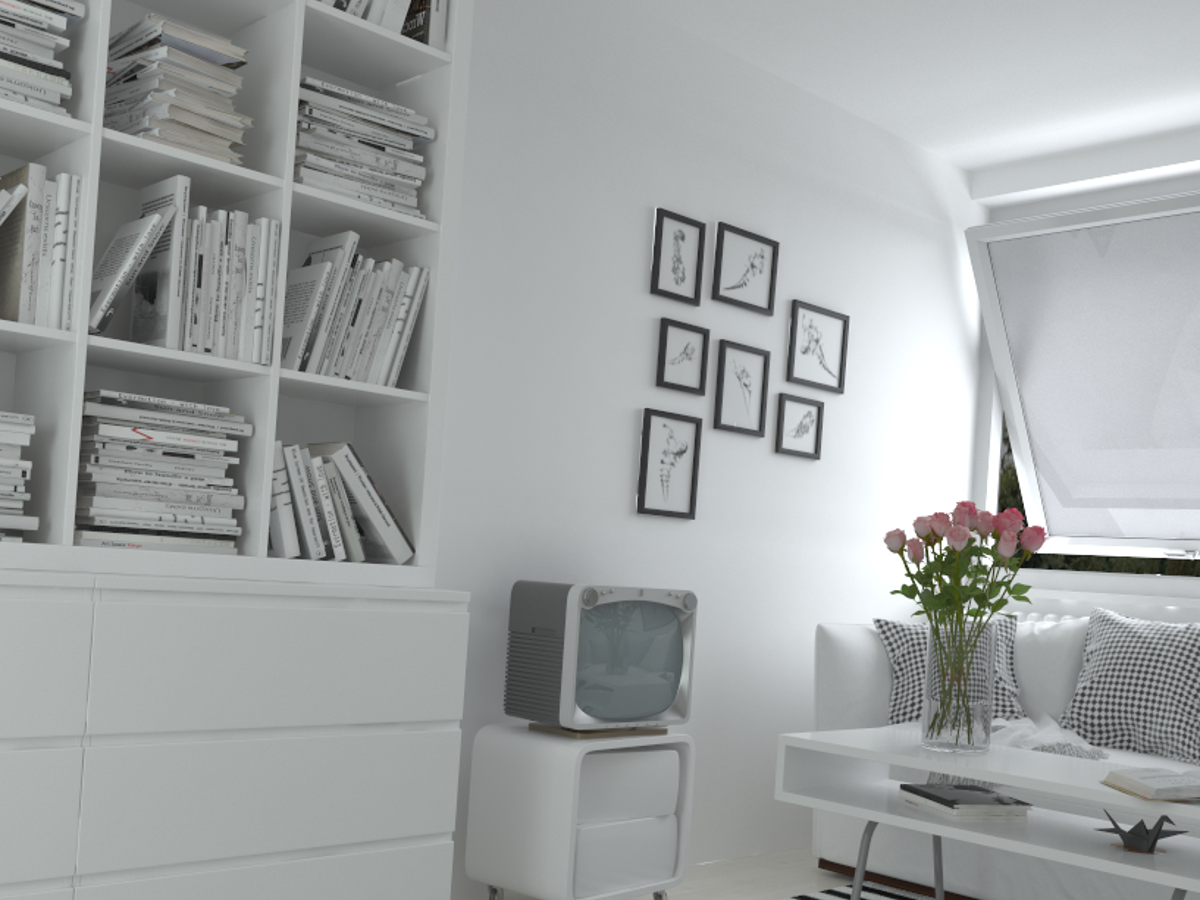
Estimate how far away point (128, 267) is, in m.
2.406
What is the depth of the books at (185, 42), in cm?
259.5
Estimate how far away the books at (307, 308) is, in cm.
277.6
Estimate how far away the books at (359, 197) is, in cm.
285.6
